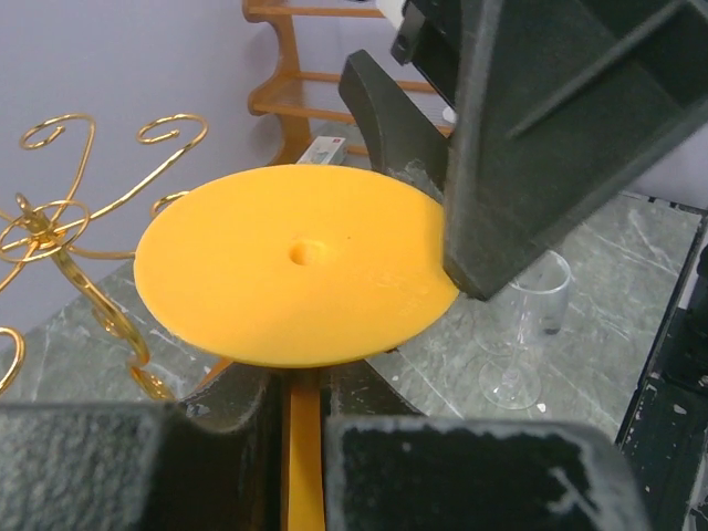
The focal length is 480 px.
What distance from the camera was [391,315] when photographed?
0.09 m

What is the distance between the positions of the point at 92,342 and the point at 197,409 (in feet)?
2.16

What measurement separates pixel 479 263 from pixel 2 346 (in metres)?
0.76

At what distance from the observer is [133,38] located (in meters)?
0.64

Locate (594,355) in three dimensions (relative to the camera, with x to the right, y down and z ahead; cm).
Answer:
(27.6, 10.4, 55.7)

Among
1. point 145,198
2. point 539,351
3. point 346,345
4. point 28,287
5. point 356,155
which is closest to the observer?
point 346,345

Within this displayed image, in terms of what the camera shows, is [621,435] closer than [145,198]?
Yes

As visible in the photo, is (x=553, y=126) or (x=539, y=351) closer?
(x=553, y=126)

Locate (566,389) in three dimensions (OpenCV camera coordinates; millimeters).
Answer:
(232, 136, 528)

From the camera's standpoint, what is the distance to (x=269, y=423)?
0.07 metres

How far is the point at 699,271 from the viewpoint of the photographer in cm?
50.2

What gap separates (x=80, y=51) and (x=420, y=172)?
0.62 meters

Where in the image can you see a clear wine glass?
(524, 332)

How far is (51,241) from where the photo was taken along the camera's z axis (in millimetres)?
284

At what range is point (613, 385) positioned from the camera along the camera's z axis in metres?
0.53

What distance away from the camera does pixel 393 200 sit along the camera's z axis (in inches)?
4.72

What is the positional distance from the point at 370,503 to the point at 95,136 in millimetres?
744

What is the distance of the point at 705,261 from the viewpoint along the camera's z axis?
49.3cm
